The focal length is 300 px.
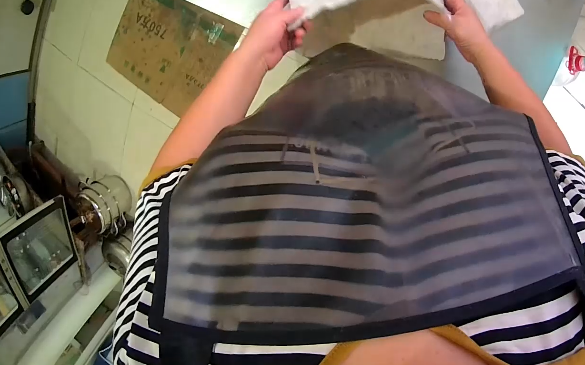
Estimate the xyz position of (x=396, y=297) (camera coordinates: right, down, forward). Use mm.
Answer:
(47, 57, 127)

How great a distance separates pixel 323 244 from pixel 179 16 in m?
1.430

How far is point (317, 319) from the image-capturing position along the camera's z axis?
5.23 inches

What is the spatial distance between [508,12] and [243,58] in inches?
19.18

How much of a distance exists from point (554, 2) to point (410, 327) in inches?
26.86

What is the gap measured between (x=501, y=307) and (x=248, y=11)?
1.848ft

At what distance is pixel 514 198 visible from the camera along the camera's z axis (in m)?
0.145

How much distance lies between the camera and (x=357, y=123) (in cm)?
21.6

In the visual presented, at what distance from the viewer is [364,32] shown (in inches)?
17.71

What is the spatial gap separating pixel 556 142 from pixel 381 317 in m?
0.316

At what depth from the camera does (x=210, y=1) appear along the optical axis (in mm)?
480

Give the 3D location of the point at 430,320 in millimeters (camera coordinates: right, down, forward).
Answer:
(60, 68, 117)

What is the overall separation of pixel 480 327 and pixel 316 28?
503 millimetres

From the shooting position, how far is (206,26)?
1.172 m

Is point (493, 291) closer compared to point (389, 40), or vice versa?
point (493, 291)

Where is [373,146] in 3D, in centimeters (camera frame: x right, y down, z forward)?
(5.6, -2.4, 19.7)

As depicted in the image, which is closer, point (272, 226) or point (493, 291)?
point (493, 291)

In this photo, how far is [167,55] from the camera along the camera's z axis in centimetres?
127.7

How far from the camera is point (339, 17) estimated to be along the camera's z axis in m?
0.449

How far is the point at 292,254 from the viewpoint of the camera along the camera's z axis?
15.9cm
